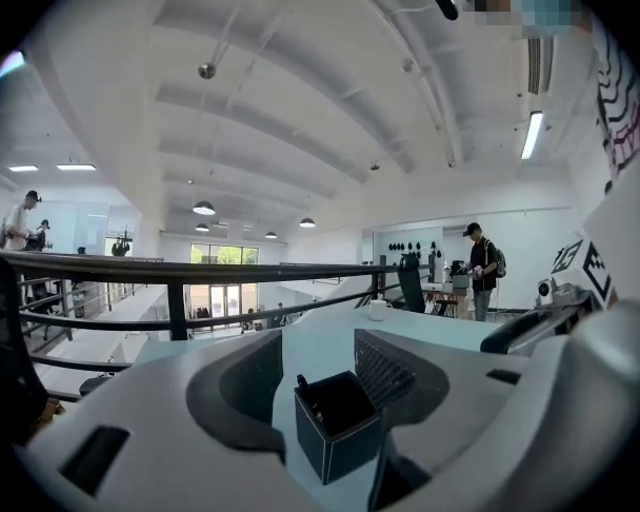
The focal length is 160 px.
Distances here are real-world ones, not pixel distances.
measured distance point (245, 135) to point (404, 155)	404 centimeters
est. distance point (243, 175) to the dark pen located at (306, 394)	562 centimeters
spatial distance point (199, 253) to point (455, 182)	935 centimeters
